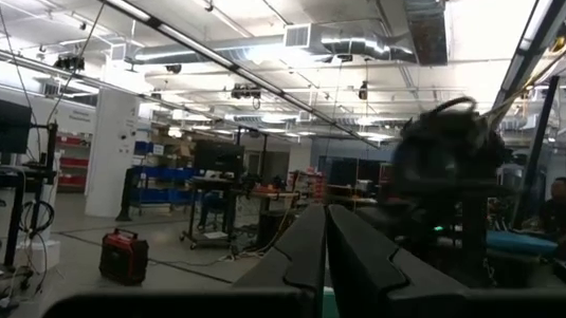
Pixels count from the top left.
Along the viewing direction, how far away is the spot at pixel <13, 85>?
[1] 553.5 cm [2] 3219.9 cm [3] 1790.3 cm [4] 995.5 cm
1

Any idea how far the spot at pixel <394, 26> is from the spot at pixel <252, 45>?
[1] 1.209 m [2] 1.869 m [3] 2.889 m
2

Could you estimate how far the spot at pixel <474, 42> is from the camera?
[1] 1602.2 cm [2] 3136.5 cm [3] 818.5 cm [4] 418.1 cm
4

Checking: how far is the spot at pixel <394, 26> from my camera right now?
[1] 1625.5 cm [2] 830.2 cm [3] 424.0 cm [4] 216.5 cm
3

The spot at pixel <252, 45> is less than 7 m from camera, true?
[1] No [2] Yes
2

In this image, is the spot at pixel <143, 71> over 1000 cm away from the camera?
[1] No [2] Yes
1

